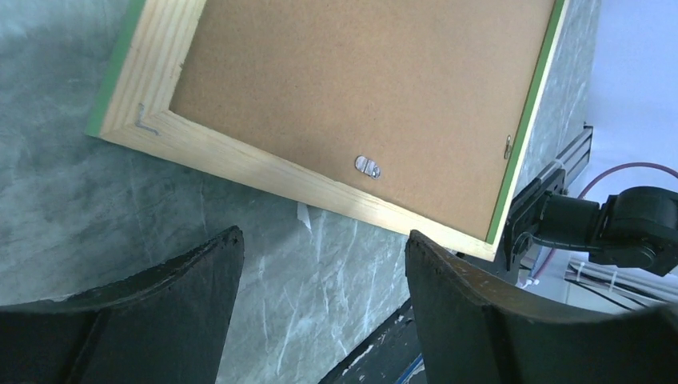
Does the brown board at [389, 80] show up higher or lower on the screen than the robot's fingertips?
higher
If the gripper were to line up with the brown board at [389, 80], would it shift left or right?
right
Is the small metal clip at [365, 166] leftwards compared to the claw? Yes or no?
no
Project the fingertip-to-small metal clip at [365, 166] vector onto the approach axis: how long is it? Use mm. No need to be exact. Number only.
49
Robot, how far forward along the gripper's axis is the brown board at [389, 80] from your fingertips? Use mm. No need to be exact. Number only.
87
